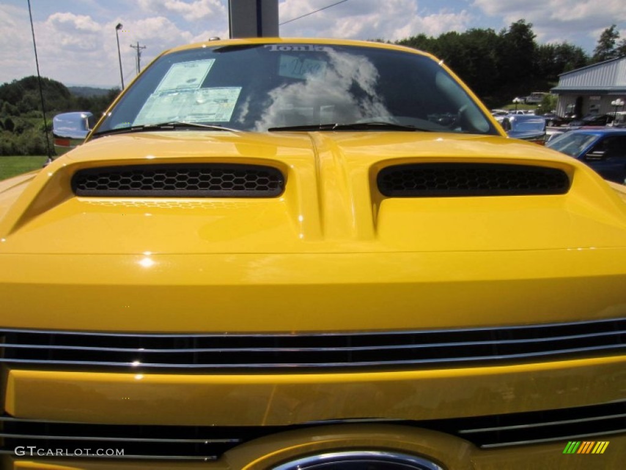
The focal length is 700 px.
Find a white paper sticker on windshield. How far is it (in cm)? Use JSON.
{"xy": [189, 106], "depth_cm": 254.9}
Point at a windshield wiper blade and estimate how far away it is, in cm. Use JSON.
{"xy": [349, 126], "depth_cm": 249.6}
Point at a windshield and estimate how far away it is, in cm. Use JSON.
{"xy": [296, 90], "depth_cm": 272.0}
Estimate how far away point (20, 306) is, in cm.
164.2
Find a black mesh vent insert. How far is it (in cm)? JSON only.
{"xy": [181, 182], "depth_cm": 191.7}
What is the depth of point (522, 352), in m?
1.704
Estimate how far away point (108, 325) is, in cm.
164.3
